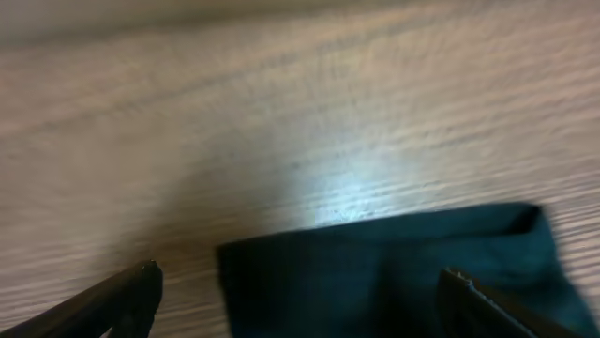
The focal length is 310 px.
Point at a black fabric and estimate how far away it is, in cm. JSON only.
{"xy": [332, 282], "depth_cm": 13.4}
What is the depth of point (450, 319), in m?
0.087
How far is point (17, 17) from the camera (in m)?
0.136
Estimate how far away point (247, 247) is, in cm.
13.6
